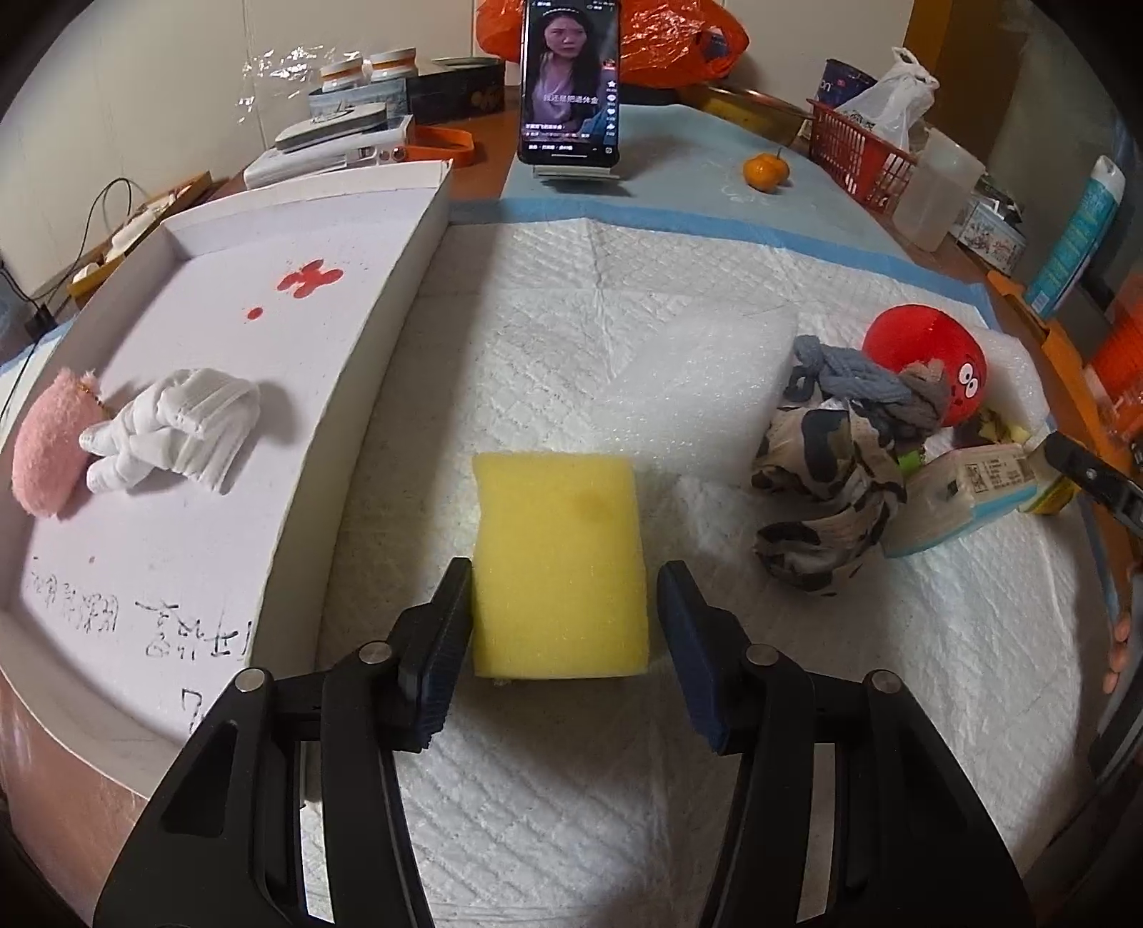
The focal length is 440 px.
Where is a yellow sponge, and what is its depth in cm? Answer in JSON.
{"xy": [557, 562], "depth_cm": 10.3}
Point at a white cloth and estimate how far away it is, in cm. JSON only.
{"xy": [188, 427], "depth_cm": 11.1}
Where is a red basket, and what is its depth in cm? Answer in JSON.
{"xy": [875, 172], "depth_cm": 33.1}
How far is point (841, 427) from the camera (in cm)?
11.9
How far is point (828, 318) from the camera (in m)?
0.216
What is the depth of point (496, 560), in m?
0.102
